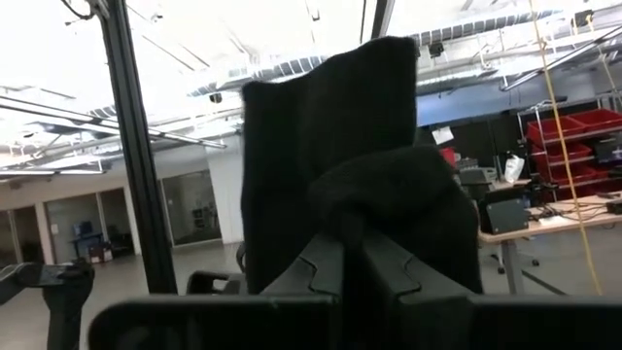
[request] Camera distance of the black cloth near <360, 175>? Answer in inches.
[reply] About 4.0in.
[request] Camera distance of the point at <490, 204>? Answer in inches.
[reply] About 77.0in.
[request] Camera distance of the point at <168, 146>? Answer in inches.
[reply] About 215.9in.
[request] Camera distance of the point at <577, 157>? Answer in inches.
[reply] About 166.9in.
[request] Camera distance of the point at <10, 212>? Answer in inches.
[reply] About 190.3in.
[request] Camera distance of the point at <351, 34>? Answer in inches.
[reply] About 155.8in.
